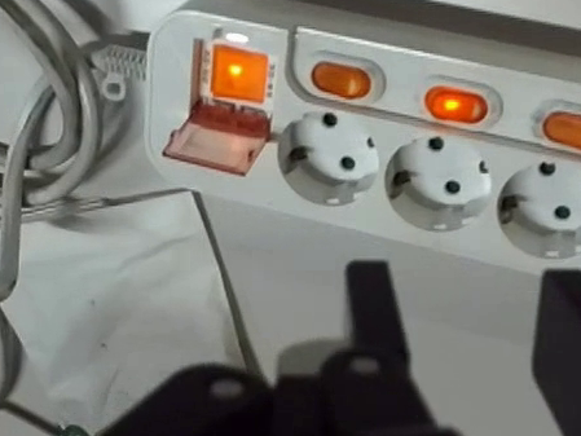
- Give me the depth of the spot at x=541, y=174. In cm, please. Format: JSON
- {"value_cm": 35.0}
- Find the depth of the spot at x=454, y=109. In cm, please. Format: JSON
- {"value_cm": 33.8}
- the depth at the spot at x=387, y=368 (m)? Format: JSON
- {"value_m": 0.127}
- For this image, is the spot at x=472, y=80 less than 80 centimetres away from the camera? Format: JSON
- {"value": true}
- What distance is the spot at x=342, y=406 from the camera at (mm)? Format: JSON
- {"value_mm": 119}
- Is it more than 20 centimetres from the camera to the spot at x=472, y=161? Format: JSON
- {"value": true}
